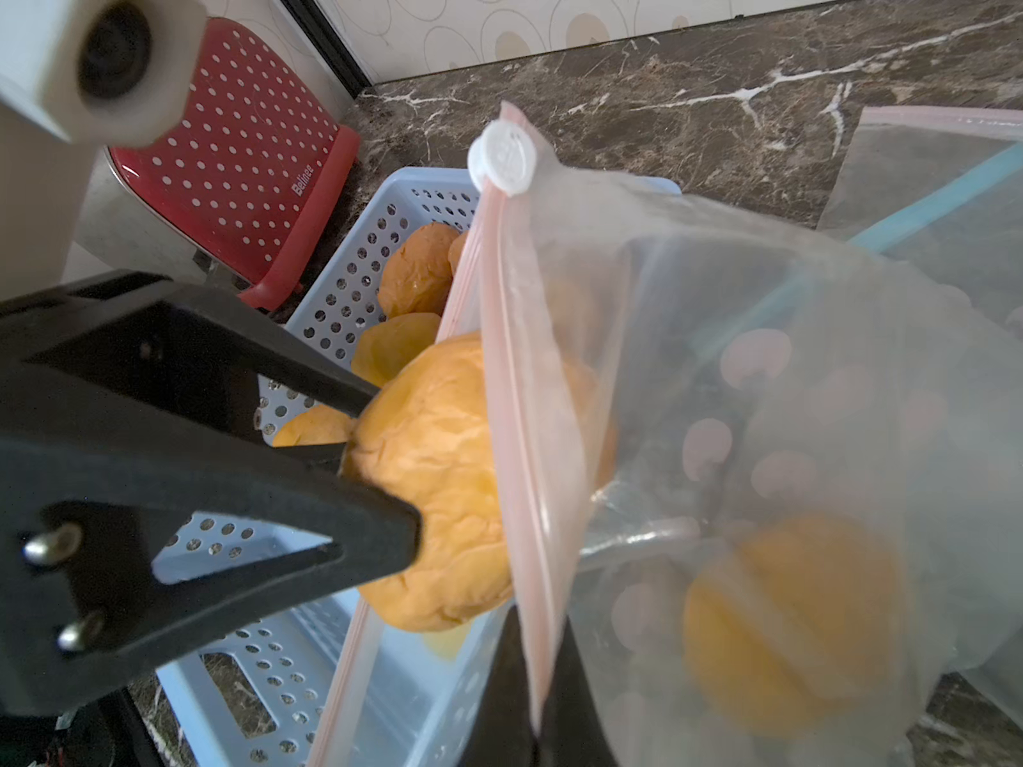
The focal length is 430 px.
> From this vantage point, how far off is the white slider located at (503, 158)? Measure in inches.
around 3.8 inches
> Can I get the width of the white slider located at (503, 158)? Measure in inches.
around 0.6 inches
